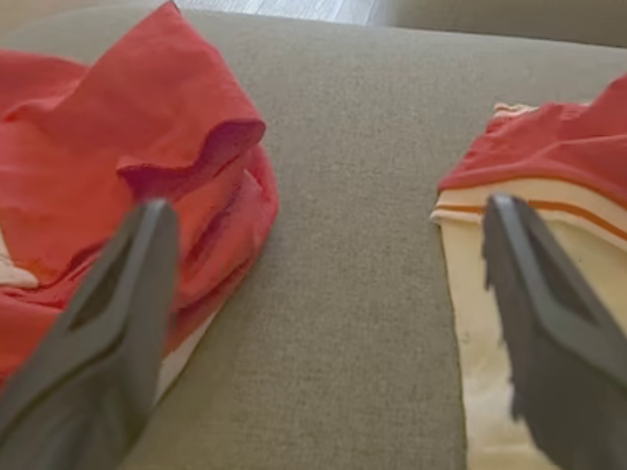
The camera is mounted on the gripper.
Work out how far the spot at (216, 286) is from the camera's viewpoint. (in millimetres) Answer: 261 millimetres
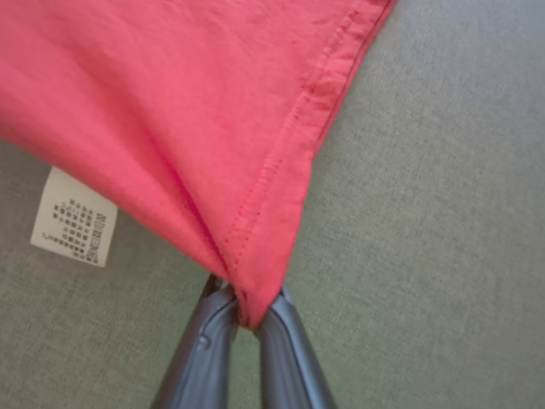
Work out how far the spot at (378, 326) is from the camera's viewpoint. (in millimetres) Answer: 182 millimetres
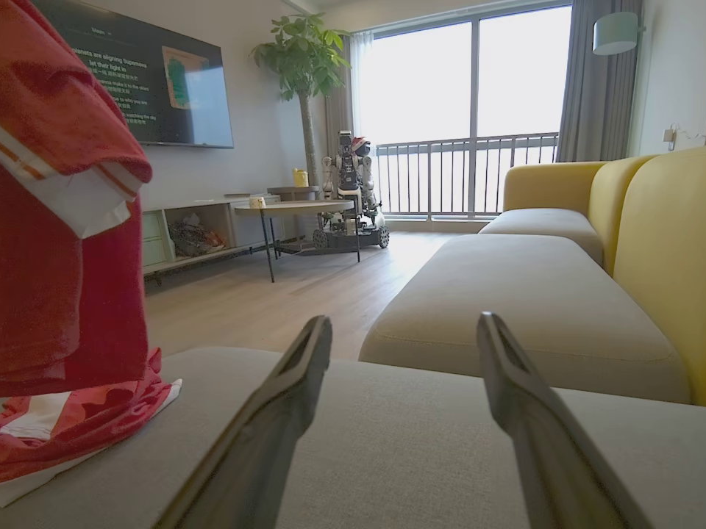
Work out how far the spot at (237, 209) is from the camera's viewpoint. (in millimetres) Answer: 2282 millimetres
